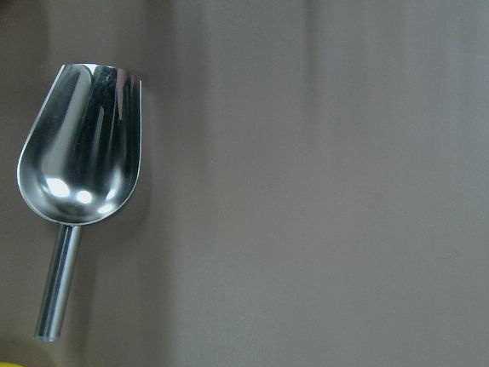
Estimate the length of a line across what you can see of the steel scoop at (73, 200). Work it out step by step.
Physical size ≈ 8.0 cm
Edges: (16, 174), (108, 216)
Size in pixels = √((108 − 16)² + (216 − 174)²) = 101 px
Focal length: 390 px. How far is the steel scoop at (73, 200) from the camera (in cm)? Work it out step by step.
Distance from the camera = focal length × physical size / size in pixels = 390 × 8.0 / 101 = 30.9 cm
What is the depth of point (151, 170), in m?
0.371
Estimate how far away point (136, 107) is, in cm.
35.4
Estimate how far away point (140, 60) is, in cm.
36.6
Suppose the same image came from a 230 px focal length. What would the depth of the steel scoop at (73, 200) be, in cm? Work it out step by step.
Distance from the camera = focal length × physical size / size in pixels = 230 × 8.0 / 101 = 18.2 cm
